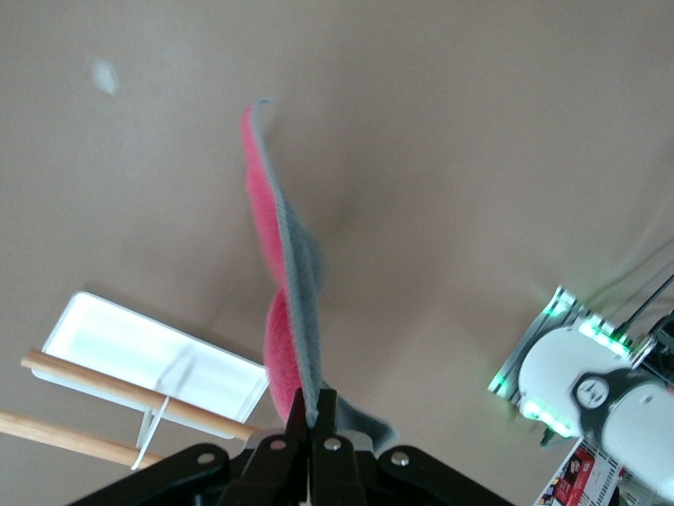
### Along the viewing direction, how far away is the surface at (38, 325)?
~43.1 centimetres

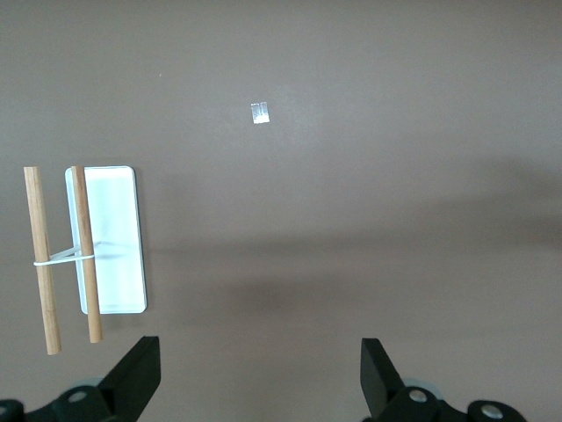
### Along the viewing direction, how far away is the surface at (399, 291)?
~56.4 centimetres

